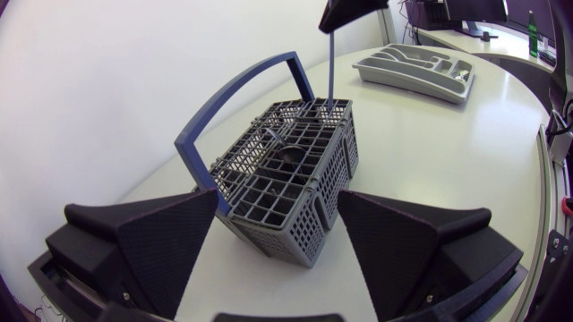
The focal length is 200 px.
Input: What's the camera depth reading for the surface at (108, 112) in millimeters? Number only.
Output: 466
Input: Give me the range from the camera to the blue arched handle seen at (224, 93). I need it in millimeters. Number only. If it isn't there, say "None".
Output: 179
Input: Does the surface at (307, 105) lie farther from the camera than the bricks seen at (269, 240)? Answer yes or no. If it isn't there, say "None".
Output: None
